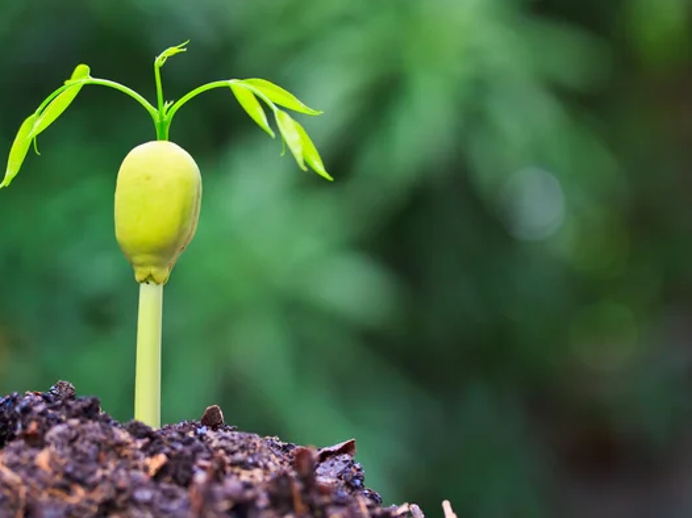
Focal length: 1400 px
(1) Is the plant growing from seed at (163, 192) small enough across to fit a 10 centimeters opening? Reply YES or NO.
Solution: YES
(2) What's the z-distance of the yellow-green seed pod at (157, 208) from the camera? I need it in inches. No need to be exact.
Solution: That's 9 inches.
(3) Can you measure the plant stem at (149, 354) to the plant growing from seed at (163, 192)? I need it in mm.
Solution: About 28 millimeters, straight-line.
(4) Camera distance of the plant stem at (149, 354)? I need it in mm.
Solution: I'd estimate 240 millimeters.
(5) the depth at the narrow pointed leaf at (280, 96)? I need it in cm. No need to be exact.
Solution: It's about 24 centimeters away.
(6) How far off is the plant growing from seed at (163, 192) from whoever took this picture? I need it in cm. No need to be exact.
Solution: Its depth is about 23 centimeters.
